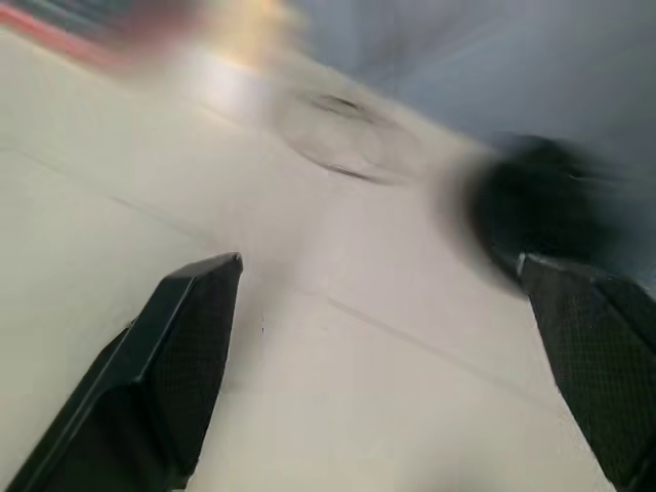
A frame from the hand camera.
Q1. does point (192, 334) sit closer to the lens than point (408, 338) does
A1. Yes.

Q2. Point (637, 317) vs point (294, 163): is the first one farther from the camera?
A2. No.

Q3. How far apart, point to point, are point (408, 338) and point (632, 402)? Round it.
A3. 0.29 metres.

Q4. Say whether point (632, 402) is located less than 0.1 metres from the camera that shot this.
A4. Yes.

Q5. Depth-wise, which is further back, point (192, 291) or point (295, 260)?
A5. Point (295, 260).

Q6. Distance from point (192, 334) to point (637, 317)? Round it.
A6. 0.07 metres.

